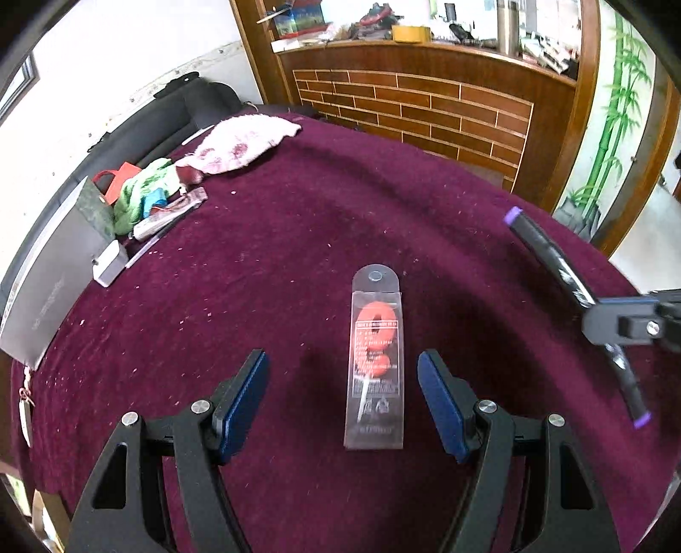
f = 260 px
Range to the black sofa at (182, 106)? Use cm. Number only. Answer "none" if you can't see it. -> 86.5
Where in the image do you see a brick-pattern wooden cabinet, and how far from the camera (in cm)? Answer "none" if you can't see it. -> (425, 106), 59.3 cm
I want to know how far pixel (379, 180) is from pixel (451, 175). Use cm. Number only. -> 6.7
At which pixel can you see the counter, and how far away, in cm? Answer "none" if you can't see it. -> (298, 255), 18.9 cm
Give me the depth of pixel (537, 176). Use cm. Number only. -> 53.4
